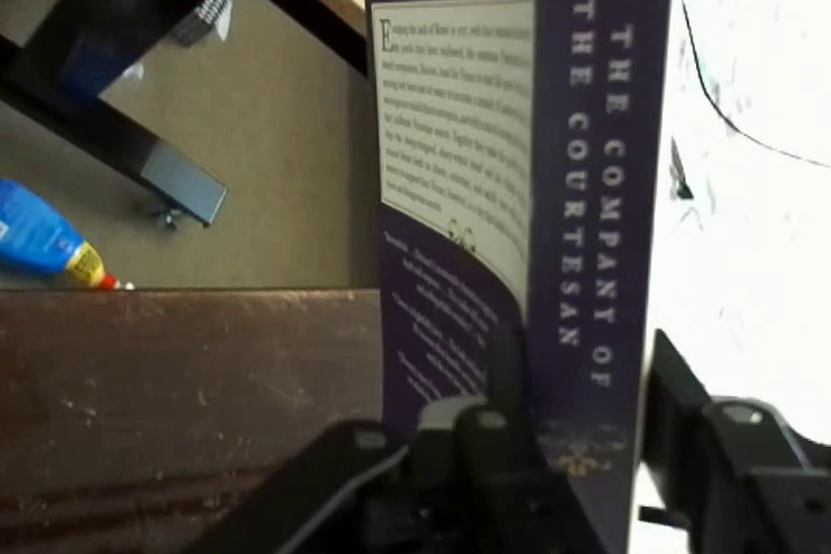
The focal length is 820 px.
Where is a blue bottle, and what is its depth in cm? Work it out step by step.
Pixel: (25, 230)
Endpoints: (28, 272), (65, 218)
Size in pixels = √((65 - 28)² + (272 - 218)²) = 65 px
Physical size ≈ 9.3 cm
Distance = focal length × physical size / size in pixels = 820 × 9.3 / 65 = 117.3 cm
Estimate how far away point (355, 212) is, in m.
1.59
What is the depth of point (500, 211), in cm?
16.1
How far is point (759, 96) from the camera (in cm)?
183.0
